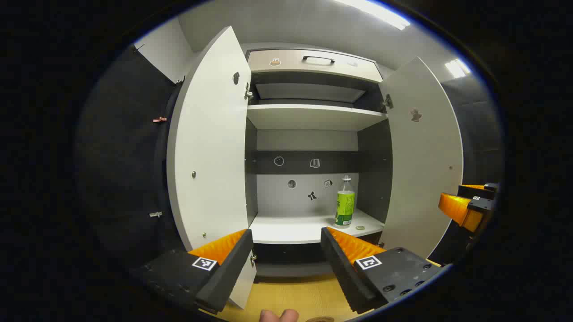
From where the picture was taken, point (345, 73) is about 15.0 inches away.
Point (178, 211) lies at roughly 4.8 inches from the camera.
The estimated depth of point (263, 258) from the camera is 19.6 inches.
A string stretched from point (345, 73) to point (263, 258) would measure 35.6 inches.
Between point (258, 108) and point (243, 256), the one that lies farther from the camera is point (258, 108).
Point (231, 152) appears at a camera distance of 11.7 inches.
